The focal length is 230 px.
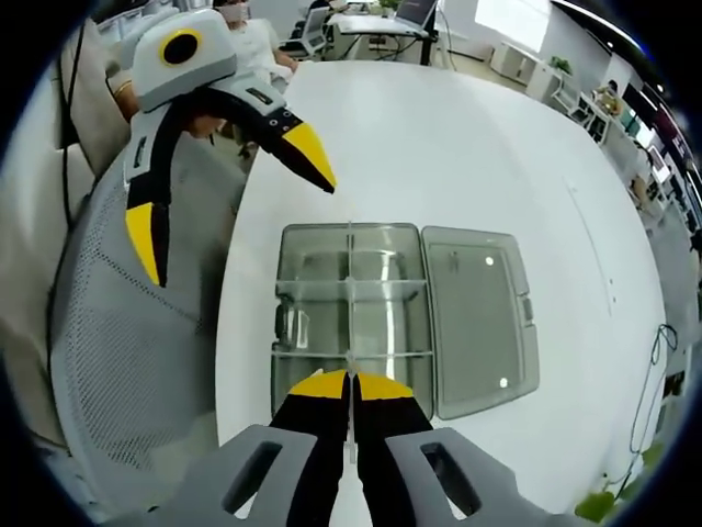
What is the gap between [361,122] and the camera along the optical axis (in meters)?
0.324

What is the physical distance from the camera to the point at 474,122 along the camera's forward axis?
340mm

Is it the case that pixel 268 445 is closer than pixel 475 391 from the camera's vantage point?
Yes

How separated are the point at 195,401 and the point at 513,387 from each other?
1.012 feet

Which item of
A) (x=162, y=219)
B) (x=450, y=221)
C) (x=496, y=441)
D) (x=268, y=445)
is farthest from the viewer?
(x=450, y=221)

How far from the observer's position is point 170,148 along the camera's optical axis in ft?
0.319

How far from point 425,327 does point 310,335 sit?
0.100m

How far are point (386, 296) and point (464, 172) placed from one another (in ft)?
0.714

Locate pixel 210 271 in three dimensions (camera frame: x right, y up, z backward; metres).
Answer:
(-0.172, -0.004, -0.244)

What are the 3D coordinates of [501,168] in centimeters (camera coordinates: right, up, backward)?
(24.0, 16.0, -29.0)

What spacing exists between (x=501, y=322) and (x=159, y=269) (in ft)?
0.866

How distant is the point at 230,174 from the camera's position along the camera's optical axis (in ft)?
0.858

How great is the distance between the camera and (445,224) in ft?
0.811

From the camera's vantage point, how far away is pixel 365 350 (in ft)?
0.647

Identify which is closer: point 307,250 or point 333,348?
point 333,348

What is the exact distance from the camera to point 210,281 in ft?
0.796

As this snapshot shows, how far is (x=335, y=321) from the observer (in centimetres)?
20.7
